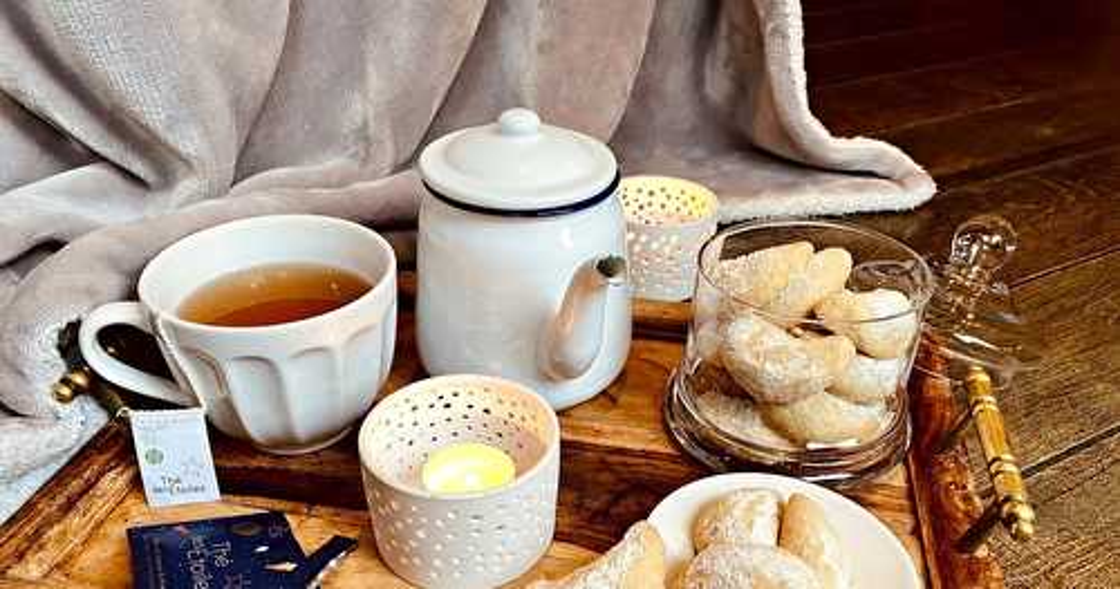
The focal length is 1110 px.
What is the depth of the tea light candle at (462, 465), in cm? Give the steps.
Endpoints: (420, 468), (516, 468)
Physical size ≈ 4.3 cm
Size in the image = 516 - 420 = 96 px
Depth = focal length · physical size / size in the image = 1110 · 4.3 / 96 = 49.7 cm
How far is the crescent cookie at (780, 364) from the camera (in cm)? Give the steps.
Endpoints: (727, 321), (813, 395)
Physical size ≈ 5.2 cm
Size in the image = √((813 - 727)² + (395 - 321)²) = 113 px
Depth = focal length · physical size / size in the image = 1110 · 5.2 / 113 = 51.1 cm
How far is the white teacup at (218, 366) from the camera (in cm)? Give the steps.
Endpoints: (77, 334), (396, 334)
Physical size ≈ 14.9 cm
Size in the image = 396 - 77 = 319 px
Depth = focal length · physical size / size in the image = 1110 · 14.9 / 319 = 51.8 cm
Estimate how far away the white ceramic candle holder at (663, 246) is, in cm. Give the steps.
Endpoints: (668, 176), (668, 302)
Physical size ≈ 7.6 cm
Size in the image = 302 - 176 = 126 px
Depth = focal length · physical size / size in the image = 1110 · 7.6 / 126 = 67.0 cm
